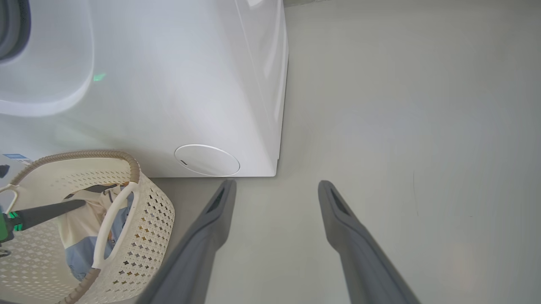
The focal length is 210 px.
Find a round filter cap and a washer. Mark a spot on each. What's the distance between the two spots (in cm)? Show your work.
Round filter cap: at (207, 161), depth: about 33.8 cm
Washer: at (169, 85), depth: about 21.1 cm
Difference across the image: about 8.4 cm
Depth difference = 33.8 - 21.1 = 12.7 cm
Distance = sqrt(difference across the image^2 + depth difference^2) = sqrt(8.4^2 + 12.7^2) = 15.2 cm
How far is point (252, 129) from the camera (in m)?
0.260
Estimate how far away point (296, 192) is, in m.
0.372
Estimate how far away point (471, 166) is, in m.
0.331
